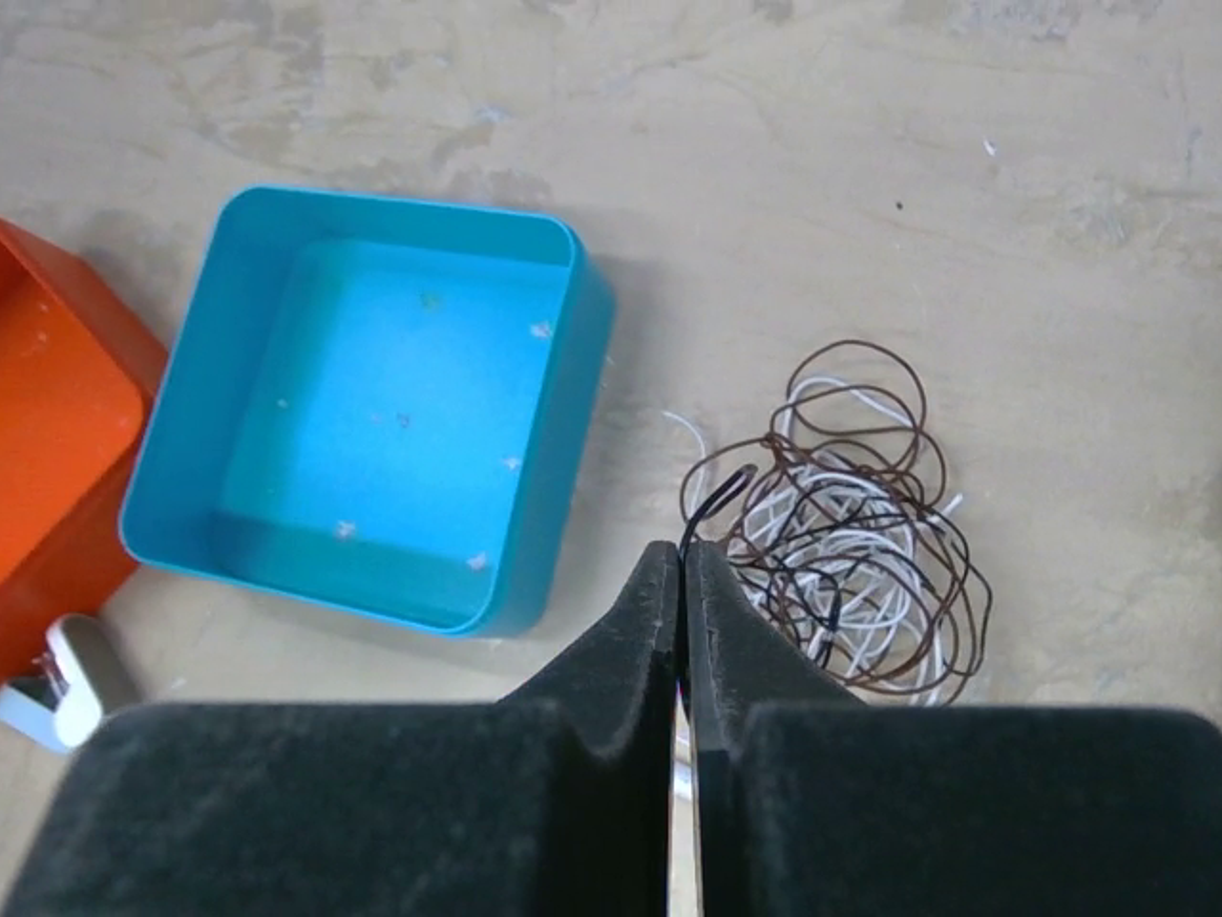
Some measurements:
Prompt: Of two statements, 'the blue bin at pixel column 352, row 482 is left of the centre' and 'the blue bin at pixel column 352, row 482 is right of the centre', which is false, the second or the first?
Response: the second

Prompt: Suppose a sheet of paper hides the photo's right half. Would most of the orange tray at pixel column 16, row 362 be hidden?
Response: no

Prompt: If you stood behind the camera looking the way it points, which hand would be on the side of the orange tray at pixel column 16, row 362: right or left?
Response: left

